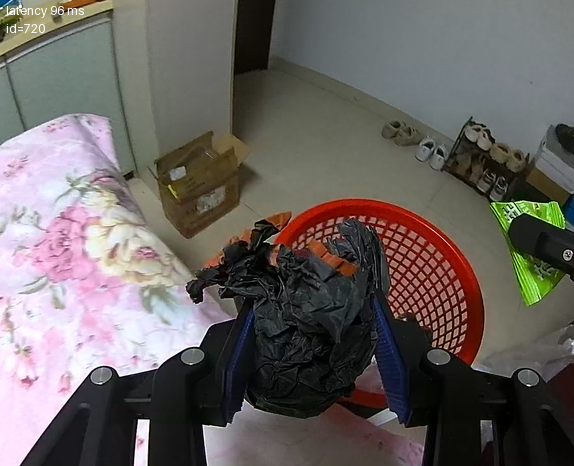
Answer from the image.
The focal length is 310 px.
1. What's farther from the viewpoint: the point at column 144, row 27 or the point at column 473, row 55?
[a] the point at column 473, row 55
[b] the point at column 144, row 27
a
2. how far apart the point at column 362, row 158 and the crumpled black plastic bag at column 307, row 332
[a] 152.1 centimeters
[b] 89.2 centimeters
a
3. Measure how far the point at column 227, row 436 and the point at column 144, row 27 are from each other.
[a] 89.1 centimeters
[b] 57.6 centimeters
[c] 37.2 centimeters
a
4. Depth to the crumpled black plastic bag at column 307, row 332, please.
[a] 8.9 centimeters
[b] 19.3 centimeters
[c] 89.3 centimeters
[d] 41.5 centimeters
a
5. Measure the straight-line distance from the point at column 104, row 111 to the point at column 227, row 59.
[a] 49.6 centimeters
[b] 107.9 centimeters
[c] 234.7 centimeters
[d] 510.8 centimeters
a
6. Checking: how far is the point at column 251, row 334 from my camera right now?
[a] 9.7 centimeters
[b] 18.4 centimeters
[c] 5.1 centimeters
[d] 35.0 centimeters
a
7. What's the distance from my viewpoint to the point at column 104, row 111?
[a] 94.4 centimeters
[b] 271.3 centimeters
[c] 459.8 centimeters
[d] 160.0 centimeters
a
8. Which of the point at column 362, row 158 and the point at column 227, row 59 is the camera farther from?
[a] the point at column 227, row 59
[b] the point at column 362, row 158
b
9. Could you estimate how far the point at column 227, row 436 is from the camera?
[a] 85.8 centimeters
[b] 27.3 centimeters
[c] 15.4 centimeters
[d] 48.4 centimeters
c
